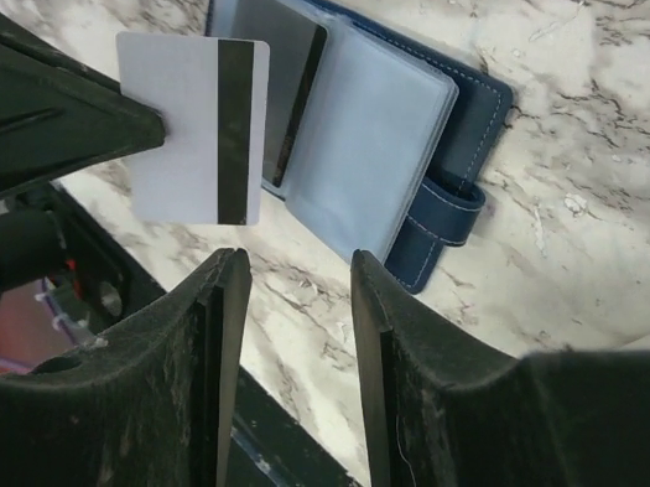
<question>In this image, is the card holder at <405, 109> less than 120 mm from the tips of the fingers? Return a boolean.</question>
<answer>true</answer>
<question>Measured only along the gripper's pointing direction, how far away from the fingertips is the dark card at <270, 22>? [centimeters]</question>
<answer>13.3 cm along the approach axis.</answer>
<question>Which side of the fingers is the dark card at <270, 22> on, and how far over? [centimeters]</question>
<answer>Something like 1.5 cm left.</answer>
